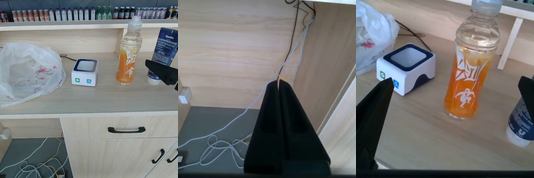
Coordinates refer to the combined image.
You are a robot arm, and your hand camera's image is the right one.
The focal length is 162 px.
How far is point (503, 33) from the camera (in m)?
0.532
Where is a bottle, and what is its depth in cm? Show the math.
Pixel: (474, 64)
Opposite edges: (454, 54), (492, 61)
Apparent size = sqrt((492 - 454)^2 + (61 - 54)^2) = 39 px
True size ≈ 5.9 cm
Depth = focal length * true size / apparent size = 162 * 5.9 / 39 = 24.5 cm
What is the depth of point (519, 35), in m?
0.503
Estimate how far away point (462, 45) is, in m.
0.230
